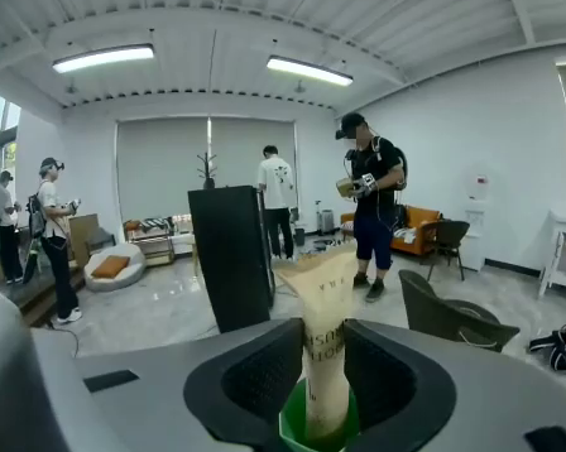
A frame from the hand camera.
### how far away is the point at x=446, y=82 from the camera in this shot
~5.5 ft.

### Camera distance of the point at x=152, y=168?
~10.6 ft.

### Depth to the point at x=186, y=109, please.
~10.1 ft.

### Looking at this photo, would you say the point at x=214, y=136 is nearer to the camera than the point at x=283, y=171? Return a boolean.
False

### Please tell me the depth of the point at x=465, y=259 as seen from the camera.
~5.5 ft.

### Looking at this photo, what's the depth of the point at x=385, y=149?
~4.0 ft.

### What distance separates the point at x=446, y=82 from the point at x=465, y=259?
~8.2 ft.

